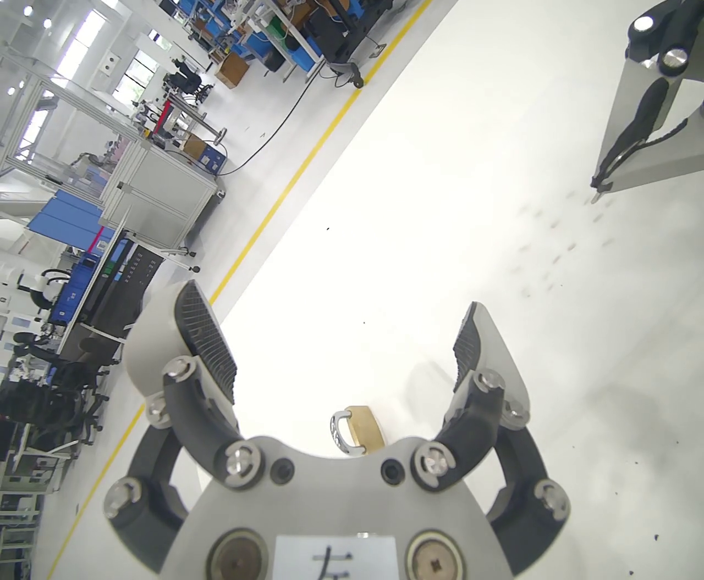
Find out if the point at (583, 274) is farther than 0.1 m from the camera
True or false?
true
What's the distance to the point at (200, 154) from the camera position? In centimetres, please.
Its depth is about 326.7 cm.
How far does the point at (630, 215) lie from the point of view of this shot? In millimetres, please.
Depth: 184 mm.
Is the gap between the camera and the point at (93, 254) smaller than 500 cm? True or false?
true
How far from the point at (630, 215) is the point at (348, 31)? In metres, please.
Approximately 2.902 m.
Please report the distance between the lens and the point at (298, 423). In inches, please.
Close to 12.2 in.
